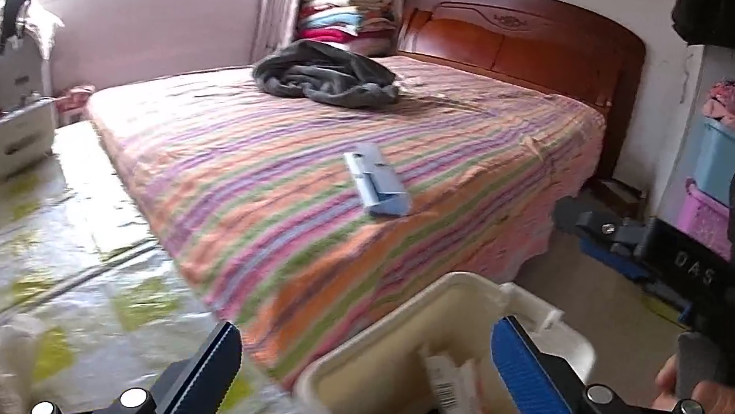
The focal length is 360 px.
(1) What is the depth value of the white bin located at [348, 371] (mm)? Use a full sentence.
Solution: Along the camera's viewing axis, the white bin located at [348, 371] is 255 mm out.
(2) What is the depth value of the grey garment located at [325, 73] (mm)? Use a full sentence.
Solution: Along the camera's viewing axis, the grey garment located at [325, 73] is 910 mm out.
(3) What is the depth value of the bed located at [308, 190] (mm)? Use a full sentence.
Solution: Along the camera's viewing axis, the bed located at [308, 190] is 461 mm out.
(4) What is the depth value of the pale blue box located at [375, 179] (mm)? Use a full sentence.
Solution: Along the camera's viewing axis, the pale blue box located at [375, 179] is 431 mm out.
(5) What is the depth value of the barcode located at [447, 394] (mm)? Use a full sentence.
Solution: Along the camera's viewing axis, the barcode located at [447, 394] is 313 mm out.
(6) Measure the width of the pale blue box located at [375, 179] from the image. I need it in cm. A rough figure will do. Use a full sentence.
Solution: The pale blue box located at [375, 179] is roughly 5 cm across.
